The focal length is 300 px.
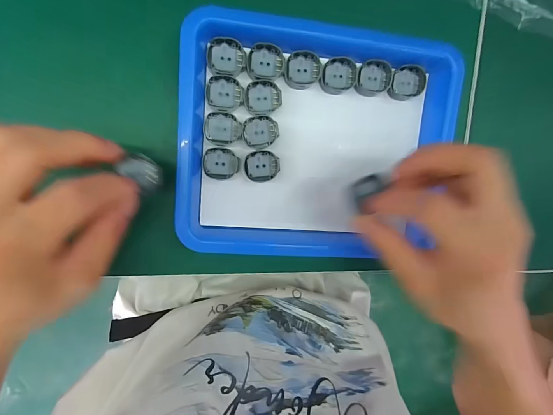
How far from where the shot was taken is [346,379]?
0.860 feet

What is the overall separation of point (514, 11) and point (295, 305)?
333 mm

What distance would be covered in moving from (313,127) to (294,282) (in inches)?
7.63

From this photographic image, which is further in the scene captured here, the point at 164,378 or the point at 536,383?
the point at 536,383

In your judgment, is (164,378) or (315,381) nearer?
(164,378)

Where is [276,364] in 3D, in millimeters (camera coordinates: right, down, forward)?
(-1, 132, 248)

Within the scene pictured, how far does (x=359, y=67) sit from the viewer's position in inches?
9.51

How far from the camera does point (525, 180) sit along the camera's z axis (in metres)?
0.668

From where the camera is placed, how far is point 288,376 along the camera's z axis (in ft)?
0.794

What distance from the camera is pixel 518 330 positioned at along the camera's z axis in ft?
0.675

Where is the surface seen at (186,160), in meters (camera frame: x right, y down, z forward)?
(-0.067, -0.035, 0.219)

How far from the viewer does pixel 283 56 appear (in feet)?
0.750

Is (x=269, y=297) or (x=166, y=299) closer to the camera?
(x=269, y=297)

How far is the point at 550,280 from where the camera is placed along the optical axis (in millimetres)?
1180

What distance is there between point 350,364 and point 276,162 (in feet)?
0.666

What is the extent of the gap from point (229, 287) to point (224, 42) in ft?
0.782

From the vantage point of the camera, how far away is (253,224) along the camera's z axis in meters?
0.240

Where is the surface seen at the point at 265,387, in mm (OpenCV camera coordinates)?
(-9, 137, 224)

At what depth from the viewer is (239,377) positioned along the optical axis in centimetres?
22.0

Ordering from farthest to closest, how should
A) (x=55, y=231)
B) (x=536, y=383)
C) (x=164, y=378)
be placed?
1. (x=536, y=383)
2. (x=164, y=378)
3. (x=55, y=231)

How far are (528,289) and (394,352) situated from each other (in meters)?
1.154

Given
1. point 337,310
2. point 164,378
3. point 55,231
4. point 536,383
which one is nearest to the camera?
point 55,231

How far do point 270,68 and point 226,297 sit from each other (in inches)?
9.12
